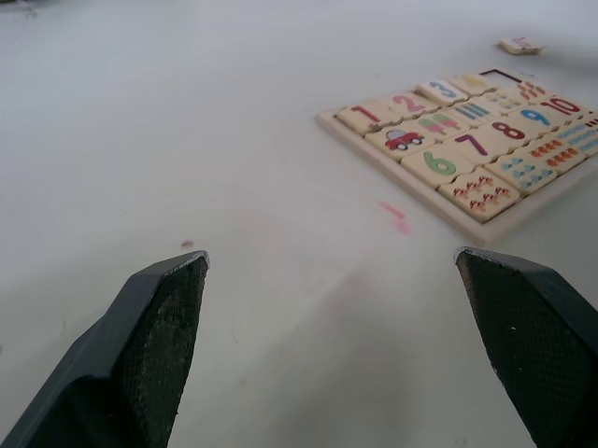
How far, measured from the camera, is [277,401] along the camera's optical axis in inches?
4.38

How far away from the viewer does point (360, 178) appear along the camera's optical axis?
0.193 m

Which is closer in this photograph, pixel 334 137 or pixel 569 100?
pixel 334 137

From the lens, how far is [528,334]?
7.2 cm

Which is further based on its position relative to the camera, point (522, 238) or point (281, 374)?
point (522, 238)

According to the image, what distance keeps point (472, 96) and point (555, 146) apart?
7.0 cm

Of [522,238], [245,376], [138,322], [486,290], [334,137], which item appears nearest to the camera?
[138,322]

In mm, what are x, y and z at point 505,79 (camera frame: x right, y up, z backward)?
(174, 122, -307)

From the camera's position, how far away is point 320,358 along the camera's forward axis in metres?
0.122

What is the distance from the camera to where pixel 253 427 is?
105 millimetres

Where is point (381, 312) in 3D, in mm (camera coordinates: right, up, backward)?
(31, -33, -137)

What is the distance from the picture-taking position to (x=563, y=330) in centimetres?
6.2

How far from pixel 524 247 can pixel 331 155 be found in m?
0.106

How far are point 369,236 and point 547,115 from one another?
0.620 ft

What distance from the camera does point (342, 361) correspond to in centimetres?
12.2

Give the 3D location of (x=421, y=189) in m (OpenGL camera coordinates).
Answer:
(0.063, 0.018, -0.188)

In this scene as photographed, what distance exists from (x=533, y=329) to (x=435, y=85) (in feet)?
0.786

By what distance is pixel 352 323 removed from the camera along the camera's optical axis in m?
0.133

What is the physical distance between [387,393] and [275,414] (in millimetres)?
36

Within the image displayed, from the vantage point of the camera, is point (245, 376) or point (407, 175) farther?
point (407, 175)

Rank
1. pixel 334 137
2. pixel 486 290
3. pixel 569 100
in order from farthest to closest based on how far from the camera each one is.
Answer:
pixel 569 100 > pixel 334 137 > pixel 486 290

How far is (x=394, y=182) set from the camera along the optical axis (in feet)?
0.635

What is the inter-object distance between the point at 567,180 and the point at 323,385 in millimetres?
187
